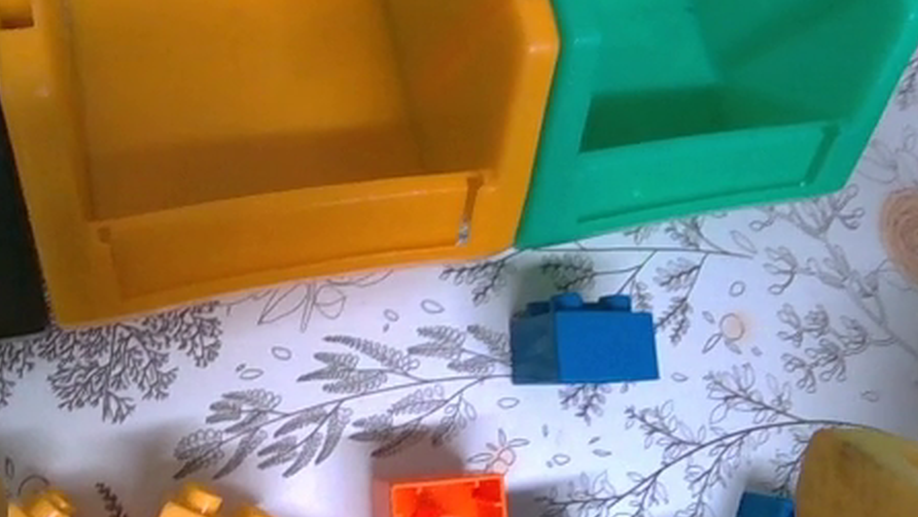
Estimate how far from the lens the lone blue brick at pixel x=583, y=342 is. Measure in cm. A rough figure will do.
Roughly 22 centimetres.
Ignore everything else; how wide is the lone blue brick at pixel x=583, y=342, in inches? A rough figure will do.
1 inch wide.
